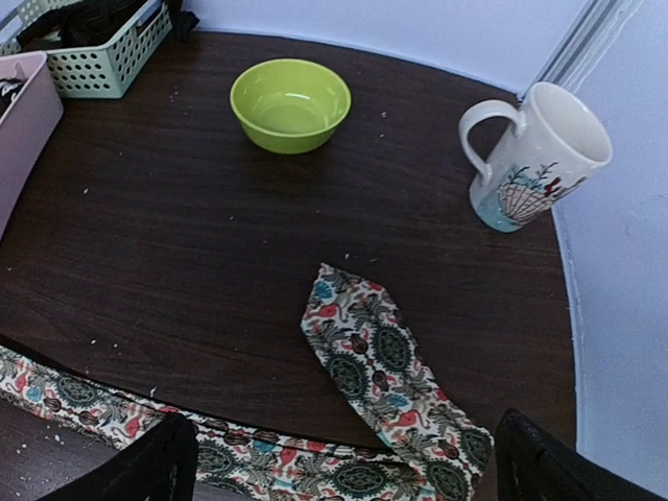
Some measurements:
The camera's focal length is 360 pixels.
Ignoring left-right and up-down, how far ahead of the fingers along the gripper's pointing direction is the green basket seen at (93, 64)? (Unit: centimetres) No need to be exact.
27
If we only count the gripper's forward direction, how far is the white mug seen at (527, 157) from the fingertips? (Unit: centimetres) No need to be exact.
20
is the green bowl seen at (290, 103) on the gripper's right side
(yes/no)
No
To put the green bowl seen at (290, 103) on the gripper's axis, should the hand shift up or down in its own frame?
up
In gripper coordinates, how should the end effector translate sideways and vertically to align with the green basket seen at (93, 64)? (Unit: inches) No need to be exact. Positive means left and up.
[11, 6]
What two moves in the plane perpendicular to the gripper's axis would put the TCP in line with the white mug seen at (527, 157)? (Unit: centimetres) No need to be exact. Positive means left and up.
[-15, 5]
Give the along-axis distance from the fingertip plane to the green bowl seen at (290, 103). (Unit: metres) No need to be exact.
0.32
